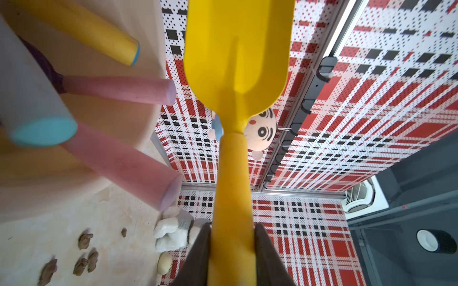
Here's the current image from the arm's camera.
Measured against the pink handle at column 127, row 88, the yellow hand trowel falls to the right in the image.
For the pink handle versus the yellow hand trowel in the camera frame, the vertical direction is down.
